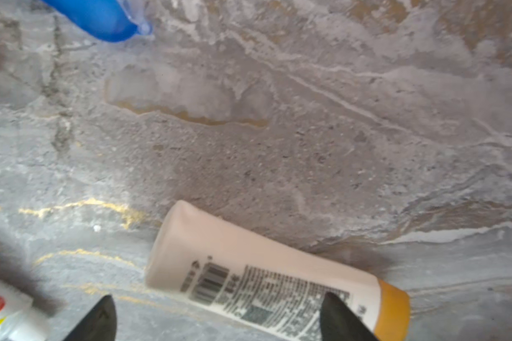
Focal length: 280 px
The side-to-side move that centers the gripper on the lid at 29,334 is 8.9 cm left.
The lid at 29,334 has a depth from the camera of 12.9 cm.
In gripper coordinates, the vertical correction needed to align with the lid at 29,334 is 4.1 cm down.
